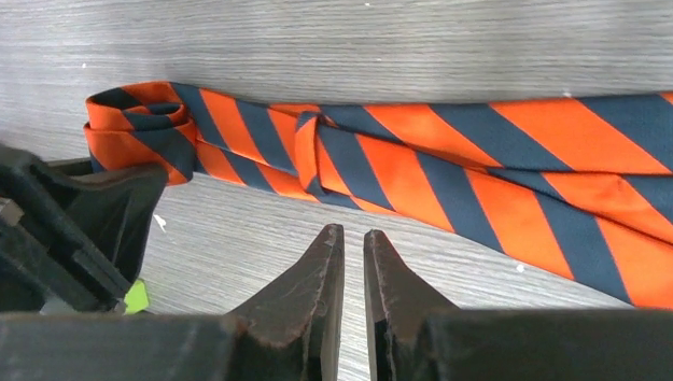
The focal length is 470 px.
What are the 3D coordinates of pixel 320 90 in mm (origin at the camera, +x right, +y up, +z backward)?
(-8, 53, -248)

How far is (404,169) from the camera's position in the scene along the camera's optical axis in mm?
224

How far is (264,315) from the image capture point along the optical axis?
0.080 metres

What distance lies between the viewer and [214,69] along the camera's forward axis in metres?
0.283

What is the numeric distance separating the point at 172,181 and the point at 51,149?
0.196 meters

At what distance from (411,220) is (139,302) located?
0.285 metres

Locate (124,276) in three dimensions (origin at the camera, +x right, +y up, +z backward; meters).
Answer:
(-0.111, -0.045, -0.251)

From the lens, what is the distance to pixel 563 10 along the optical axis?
17.5cm

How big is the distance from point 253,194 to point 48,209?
128 millimetres

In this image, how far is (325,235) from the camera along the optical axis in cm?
13.5

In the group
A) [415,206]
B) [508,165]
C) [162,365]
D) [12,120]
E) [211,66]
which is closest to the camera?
[162,365]

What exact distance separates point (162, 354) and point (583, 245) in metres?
0.198

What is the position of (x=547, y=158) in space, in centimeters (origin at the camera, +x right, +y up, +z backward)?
(9.0, 1.4, -19.3)

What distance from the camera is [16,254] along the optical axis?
0.179 m

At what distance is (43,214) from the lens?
0.633 feet

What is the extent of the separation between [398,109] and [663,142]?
0.110m

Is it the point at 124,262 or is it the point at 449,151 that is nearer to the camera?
the point at 449,151

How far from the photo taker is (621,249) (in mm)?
184

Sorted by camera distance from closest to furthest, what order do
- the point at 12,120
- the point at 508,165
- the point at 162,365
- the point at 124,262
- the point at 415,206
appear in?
the point at 162,365, the point at 508,165, the point at 415,206, the point at 124,262, the point at 12,120

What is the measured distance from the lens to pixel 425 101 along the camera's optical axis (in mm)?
218

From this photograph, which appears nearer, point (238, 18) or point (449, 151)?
point (449, 151)

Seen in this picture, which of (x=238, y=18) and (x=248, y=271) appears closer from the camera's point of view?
(x=238, y=18)

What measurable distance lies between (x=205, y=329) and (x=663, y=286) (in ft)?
0.674
